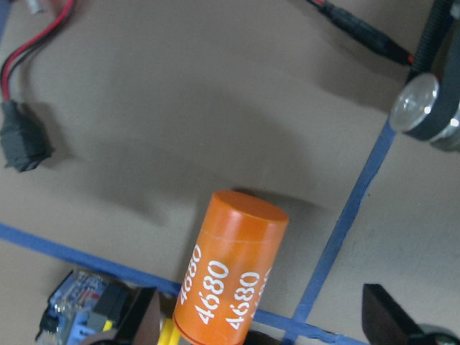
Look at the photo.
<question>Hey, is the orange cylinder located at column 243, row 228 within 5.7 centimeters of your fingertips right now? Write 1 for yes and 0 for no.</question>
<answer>1</answer>
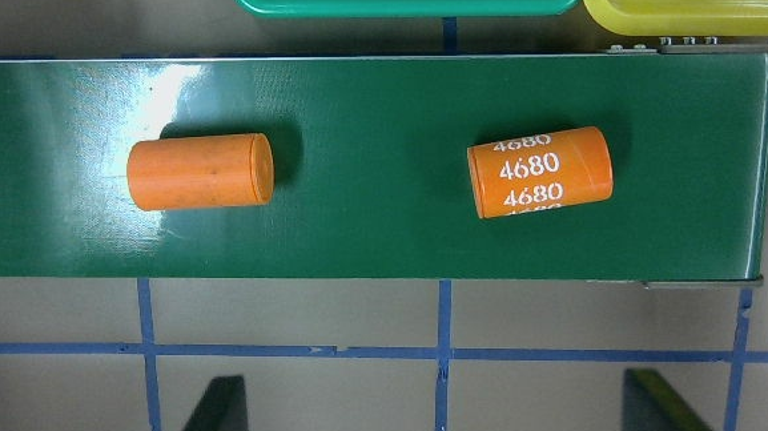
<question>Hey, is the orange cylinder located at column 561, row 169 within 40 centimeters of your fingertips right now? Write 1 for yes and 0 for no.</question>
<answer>1</answer>
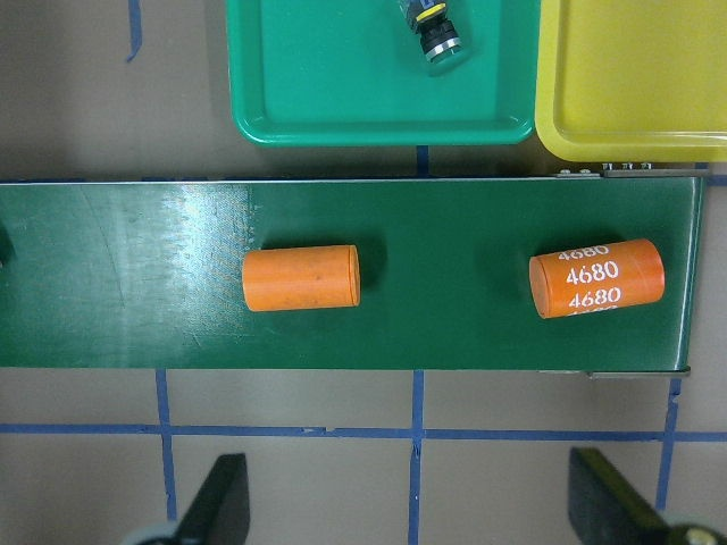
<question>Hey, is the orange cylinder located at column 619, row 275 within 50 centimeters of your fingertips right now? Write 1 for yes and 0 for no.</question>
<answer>1</answer>
